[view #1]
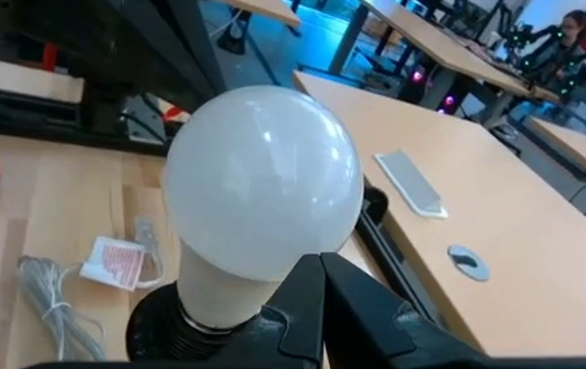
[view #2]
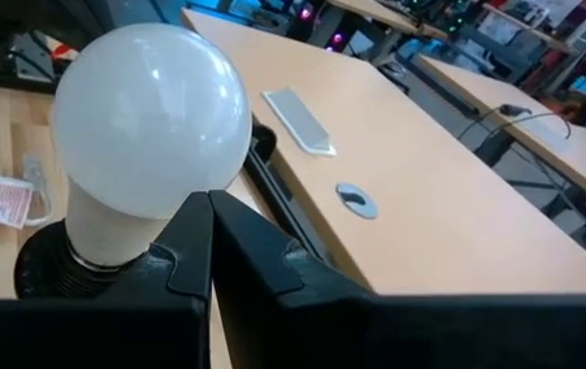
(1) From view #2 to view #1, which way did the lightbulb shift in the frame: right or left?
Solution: right
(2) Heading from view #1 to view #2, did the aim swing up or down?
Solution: down
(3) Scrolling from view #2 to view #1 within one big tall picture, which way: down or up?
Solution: up
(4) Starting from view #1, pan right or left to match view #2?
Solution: right
